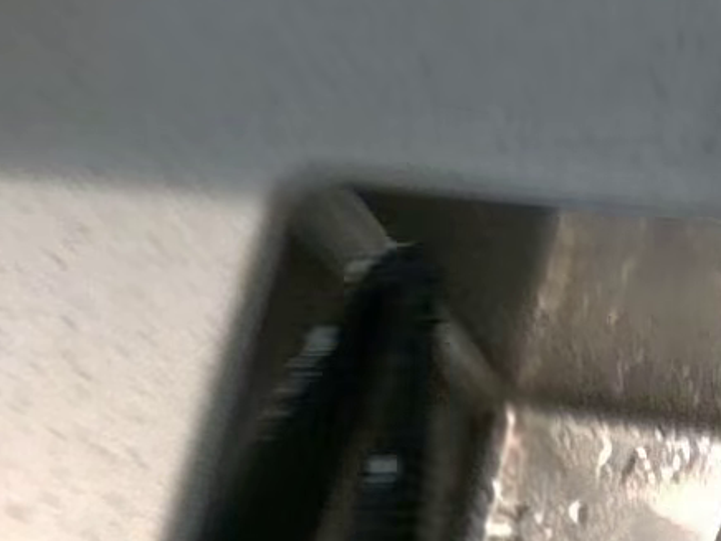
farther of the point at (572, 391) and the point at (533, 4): the point at (572, 391)
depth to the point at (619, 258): 35.4cm
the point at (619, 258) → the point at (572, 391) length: 15.8cm
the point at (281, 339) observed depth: 36.7cm
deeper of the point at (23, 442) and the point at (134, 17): the point at (134, 17)
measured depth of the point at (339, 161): 36.4cm
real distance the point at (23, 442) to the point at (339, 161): 13.4cm
